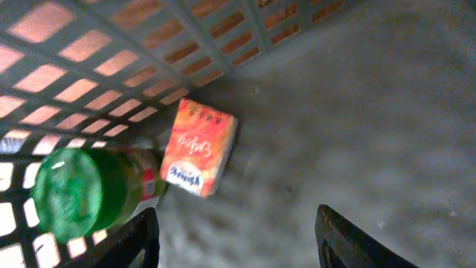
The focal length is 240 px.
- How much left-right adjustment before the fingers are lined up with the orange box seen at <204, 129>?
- Something like 1.1 inches to the left.
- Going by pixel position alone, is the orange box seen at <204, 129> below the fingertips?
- No.
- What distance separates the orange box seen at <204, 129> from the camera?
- It's about 8.1 inches away.
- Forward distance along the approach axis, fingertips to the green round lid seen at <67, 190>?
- 2.6 inches in the pointing direction.
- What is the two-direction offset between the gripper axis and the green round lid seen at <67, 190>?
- Shift 4.8 inches to the left and 1.6 inches down.
